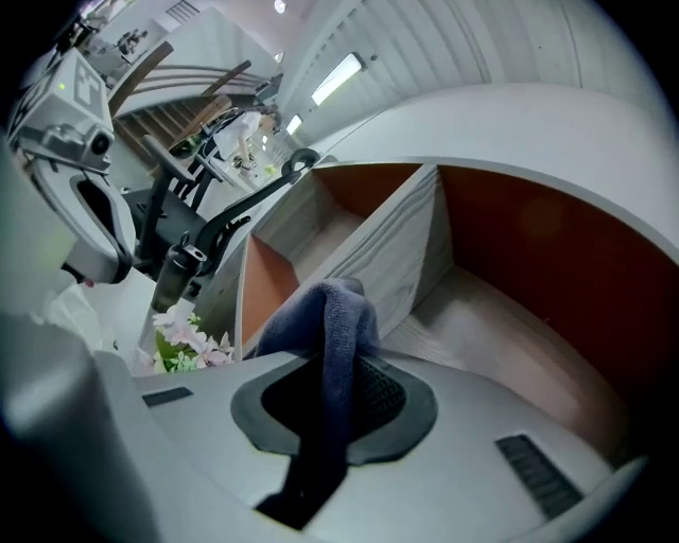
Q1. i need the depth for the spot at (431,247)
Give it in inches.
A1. 5.3 in.

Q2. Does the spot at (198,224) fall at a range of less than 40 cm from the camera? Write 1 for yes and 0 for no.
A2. 0

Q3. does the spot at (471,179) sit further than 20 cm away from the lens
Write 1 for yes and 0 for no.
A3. 0

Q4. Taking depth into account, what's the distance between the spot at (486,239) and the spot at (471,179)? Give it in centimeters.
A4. 5.6 cm.

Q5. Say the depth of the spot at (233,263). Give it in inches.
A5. 13.9 in.

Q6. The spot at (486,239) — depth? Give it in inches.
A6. 4.1 in.

